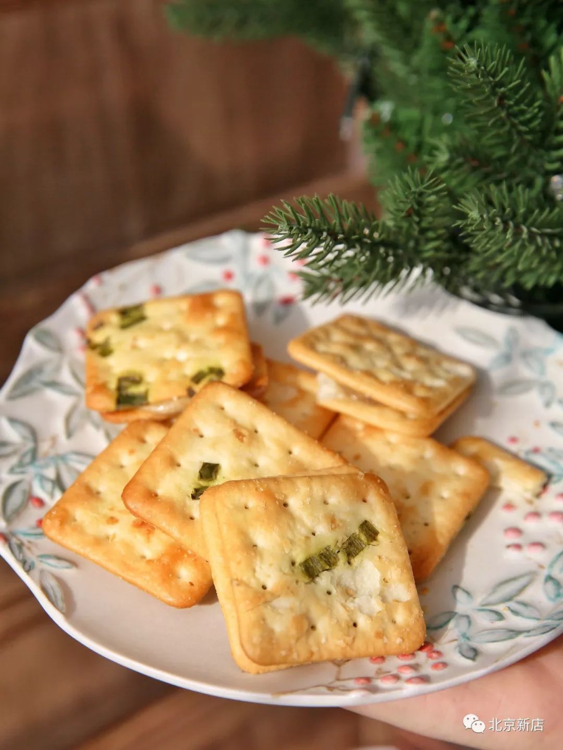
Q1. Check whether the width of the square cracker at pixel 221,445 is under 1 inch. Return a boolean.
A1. False

